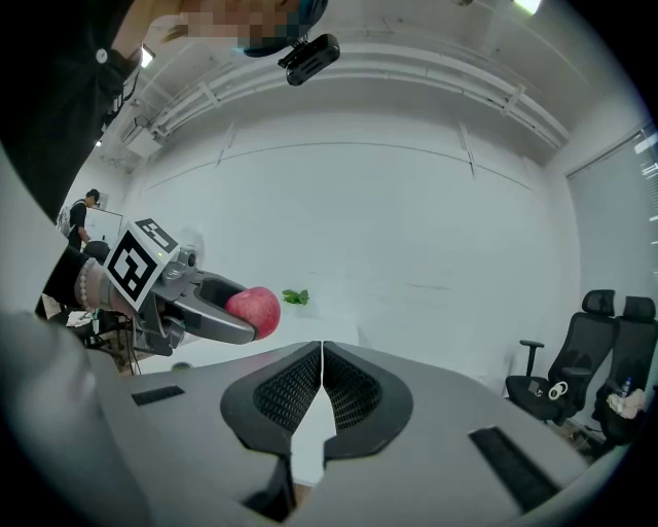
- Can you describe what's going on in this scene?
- This is a wide, fisheye view of a white-walled room, with a gripper's dark jaws at the bottom. On the left, another gripper with a black-and-white marker cube is holding a piece of fruit near a small green leafy item. Office chairs stand on the right, and a person is in the background on the left.
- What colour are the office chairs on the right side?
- Black
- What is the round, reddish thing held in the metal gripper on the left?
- An apple
- Based on this photo, what's the distance between the apple seen at [254, 310] and the surface at [238, 201]? (Unit: mm)
- 1321 mm
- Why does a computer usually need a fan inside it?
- A fan moves hot air away from parts like the processor so they don't overheat.
- Who's farther from the camera here, the apple seen at [254, 310] or the surface at [379, 283]?
- the surface at [379, 283]
